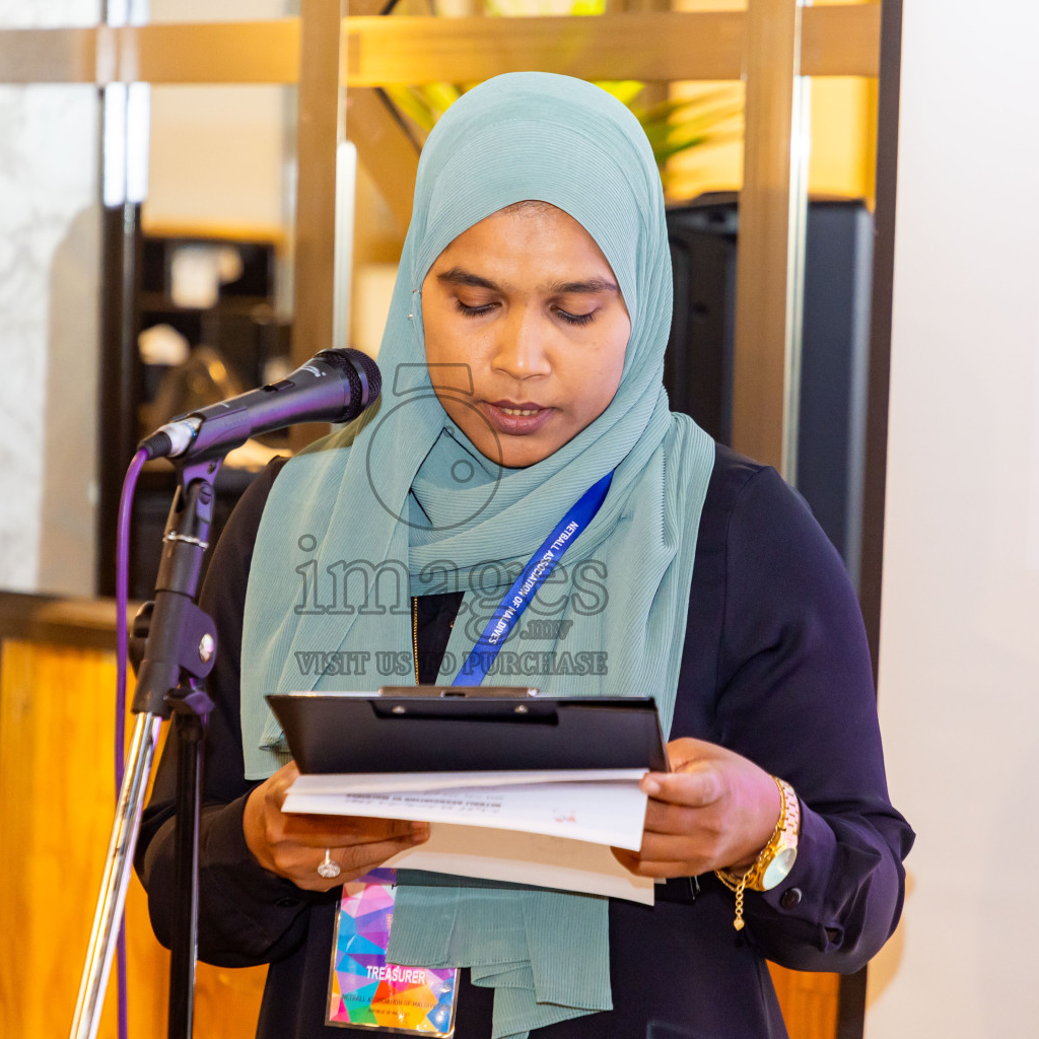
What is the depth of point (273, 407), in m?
2.300
